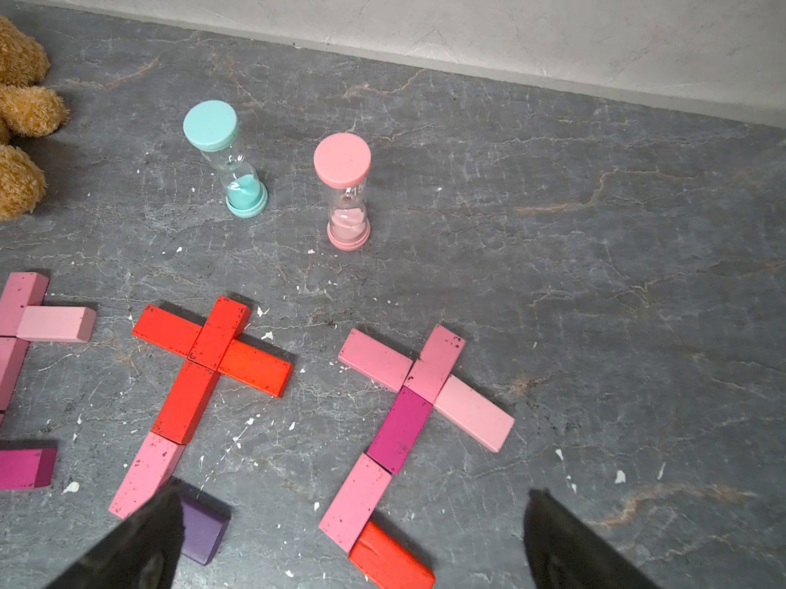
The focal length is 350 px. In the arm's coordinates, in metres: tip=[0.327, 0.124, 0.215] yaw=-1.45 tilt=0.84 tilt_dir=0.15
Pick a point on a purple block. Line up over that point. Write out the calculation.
Purple block: at (405, 421)
Going straight down, the gripper lands at: (366, 473)
Error right in the image ≈ 0.032 m
Error up in the image ≈ 0.035 m
Image right, in the arm's axes = (cos(yaw), sin(yaw)) = (cos(-1.45), sin(-1.45)) = (0.121, -0.993)
Image up, in the arm's axes = (-sin(yaw), cos(yaw)) = (0.993, 0.121)
Move = error right × image right + error up × image up = 0.032 × (0.121, -0.993) + 0.035 × (0.993, 0.121) = (0.039, -0.028) m
New position = tip + move = (0.327, 0.124) + (0.039, -0.028) = (0.366, 0.096) m
Distance to move = √(0.039² + (-0.028)²) = 0.048 m
Lined up already (within 0.02 m)? 0.048 ≥ 0.02, so no
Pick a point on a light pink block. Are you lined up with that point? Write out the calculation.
Light pink block: at (367, 355)
Going straight down, the gripper lands at: (366, 473)
Error right in the image ≈ 0.000 m
Error up in the image ≈ 0.087 m
Image right, in the arm's axes = (cos(yaw), sin(yaw)) = (cos(-1.45), sin(-1.45)) = (0.121, -0.993)
Image up, in the arm's axes = (-sin(yaw), cos(yaw)) = (0.993, 0.121)
Move = error right × image right + error up × image up = 0.000 × (0.121, -0.993) + 0.087 × (0.993, 0.121) = (0.086, 0.011) m
New position = tip + move = (0.327, 0.124) + (0.086, 0.011) = (0.413, 0.135) m
Distance to move = √(0.086² + 0.011²) = 0.087 m
Lined up (within 0.02 m)? 0.087 ≥ 0.02, so no
